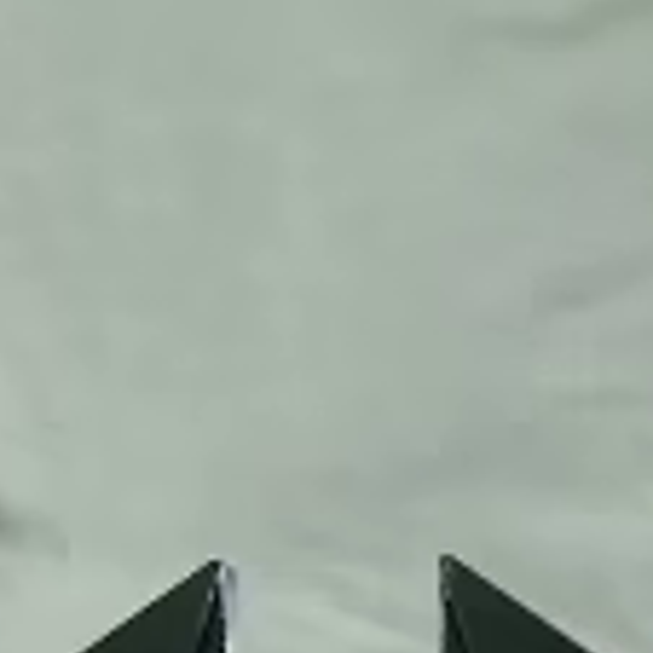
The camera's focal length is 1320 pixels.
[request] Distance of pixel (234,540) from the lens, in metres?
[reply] 0.38 metres
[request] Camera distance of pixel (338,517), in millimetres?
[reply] 375 millimetres
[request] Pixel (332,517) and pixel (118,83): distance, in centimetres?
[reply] 13 centimetres
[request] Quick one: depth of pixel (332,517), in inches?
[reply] 15 inches
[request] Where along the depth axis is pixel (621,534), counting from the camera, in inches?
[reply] 14 inches
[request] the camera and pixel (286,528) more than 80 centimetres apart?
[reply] no
